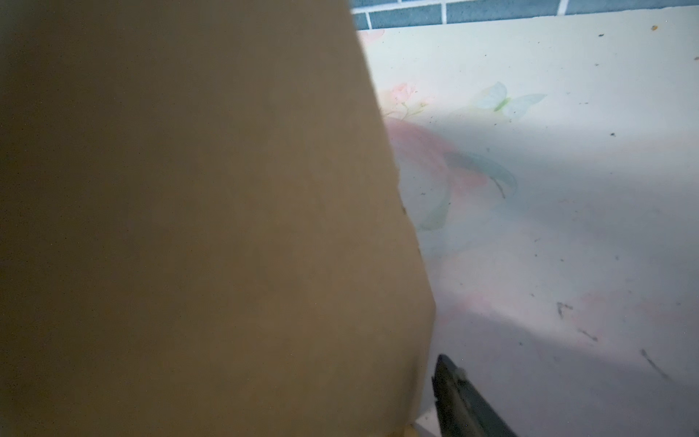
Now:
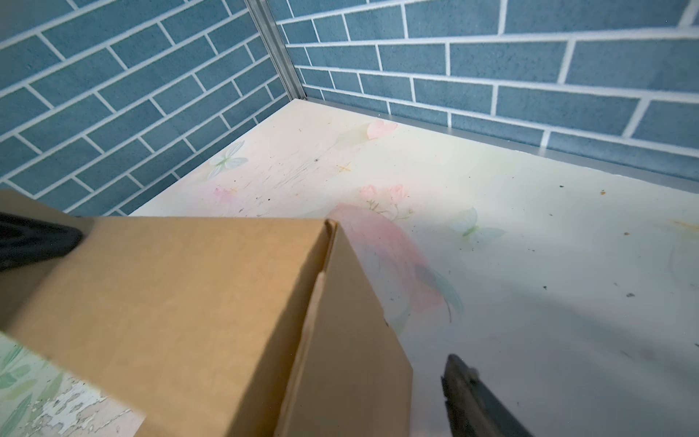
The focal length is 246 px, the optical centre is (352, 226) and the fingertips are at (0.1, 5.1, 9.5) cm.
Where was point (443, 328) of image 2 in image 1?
[496, 206]
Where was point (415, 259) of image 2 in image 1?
[442, 148]
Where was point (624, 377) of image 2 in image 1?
out of view
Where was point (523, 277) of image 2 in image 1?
[581, 131]
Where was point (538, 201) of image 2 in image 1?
[576, 56]
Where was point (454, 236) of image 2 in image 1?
[484, 114]
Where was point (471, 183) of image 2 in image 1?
[489, 60]
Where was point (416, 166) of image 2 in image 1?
[417, 62]
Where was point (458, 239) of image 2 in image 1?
[490, 116]
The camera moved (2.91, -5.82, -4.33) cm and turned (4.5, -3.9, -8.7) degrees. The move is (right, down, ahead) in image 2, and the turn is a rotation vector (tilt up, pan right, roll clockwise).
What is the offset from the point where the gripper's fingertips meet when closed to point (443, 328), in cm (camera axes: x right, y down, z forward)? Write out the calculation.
Match in image 1: (496, 206)
Lens distortion: small, but non-square pixels can throw off triangulation
Estimated depth ≈ 18.7 cm
Right of the camera ≈ 6.9 cm
Down from the camera ≈ 7.2 cm
Offset = (right, down, depth) - fingertips = (6.9, 7.2, 18.7) - (0.1, 5.1, 9.5) = (6.8, 2.1, 9.2) cm
Between the fingers? no
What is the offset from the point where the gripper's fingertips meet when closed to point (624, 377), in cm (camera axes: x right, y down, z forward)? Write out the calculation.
Match in image 1: out of view, so can't triangulate
Estimated depth ≈ 14.2 cm
Right of the camera ≈ 15.8 cm
Down from the camera ≈ 8.1 cm
Offset = (right, down, depth) - fingertips = (15.8, 8.1, 14.2) - (0.1, 5.1, 9.5) = (15.7, 3.0, 4.7) cm
Between the fingers? no
